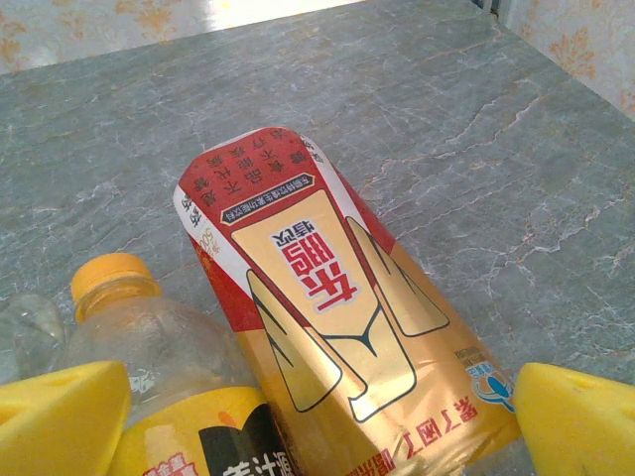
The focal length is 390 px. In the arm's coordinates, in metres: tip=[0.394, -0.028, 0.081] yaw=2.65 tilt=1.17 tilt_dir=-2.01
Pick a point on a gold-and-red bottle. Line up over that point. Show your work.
Gold-and-red bottle: at (336, 306)
Spot straight below the gripper: (325, 386)
Error right in the picture ~ 0.004 m
Error up in the picture ~ 0.020 m
Picture right, in the arm's axes = (cos(yaw), sin(yaw)) = (cos(2.65), sin(2.65)) = (-0.882, 0.472)
Picture up, in the arm's axes = (-sin(yaw), cos(yaw)) = (-0.472, -0.882)
Move = error right * picture right + error up * picture up = 0.004 * (-0.882, 0.472) + 0.020 * (-0.472, -0.882) = (-0.013, -0.016) m
Goal = tip + move = (0.394, -0.028) + (-0.013, -0.016) = (0.381, -0.044) m
Distance to move = sqrt((-0.013)**2 + (-0.016)**2) = 0.021 m
Lined up before the move (within 0.02 m)? 0.021 >= 0.02, so no
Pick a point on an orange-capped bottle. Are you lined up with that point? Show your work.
Orange-capped bottle: at (149, 367)
Spot straight below the gripper: (325, 386)
Error right in the picture ~ -0.052 m
Error up in the picture ~ 0.010 m
Picture right, in the arm's axes = (cos(yaw), sin(yaw)) = (cos(2.65), sin(2.65)) = (-0.882, 0.472)
Picture up, in the arm's axes = (-sin(yaw), cos(yaw)) = (-0.472, -0.882)
Move = error right * picture right + error up * picture up = -0.052 * (-0.882, 0.472) + 0.010 * (-0.472, -0.882) = (0.041, -0.033) m
Goal = tip + move = (0.394, -0.028) + (0.041, -0.033) = (0.435, -0.061) m
Distance to move = sqrt(0.041**2 + (-0.033)**2) = 0.053 m
Lined up (within 0.02 m)? 0.053 >= 0.02, so no
